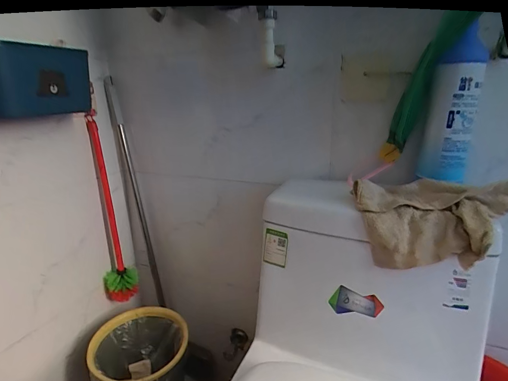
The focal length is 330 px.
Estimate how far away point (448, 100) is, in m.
0.51
